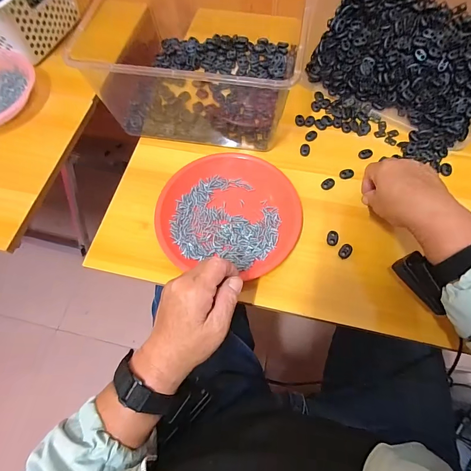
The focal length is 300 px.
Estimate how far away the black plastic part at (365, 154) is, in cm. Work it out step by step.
Edge pixels: (358, 154), (372, 154)
Real size ≈ 2.3 cm
Apparent size = 372 - 358 = 14 px
Depth = focal length · real size / apparent size = 300 · 2.3 / 14 = 49.3 cm
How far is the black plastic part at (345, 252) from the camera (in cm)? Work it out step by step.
Edge pixels: (350, 245), (340, 257)
Real size ≈ 2.2 cm
Apparent size = √((350 - 340)² + (257 - 245)²) = 16 px
Depth = focal length · real size / apparent size = 300 · 2.2 / 16 = 41.2 cm
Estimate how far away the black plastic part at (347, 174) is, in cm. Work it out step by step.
Edge pixels: (339, 174), (354, 174)
Real size ≈ 2.3 cm
Apparent size = 354 - 339 = 15 px
Depth = focal length · real size / apparent size = 300 · 2.3 / 15 = 46.0 cm
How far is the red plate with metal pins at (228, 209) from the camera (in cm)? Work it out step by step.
Edge pixels: (154, 216), (303, 216)
Real size ≈ 21.1 cm
Apparent size = 303 - 154 = 149 px
Depth = focal length · real size / apparent size = 300 · 21.1 / 149 = 42.5 cm
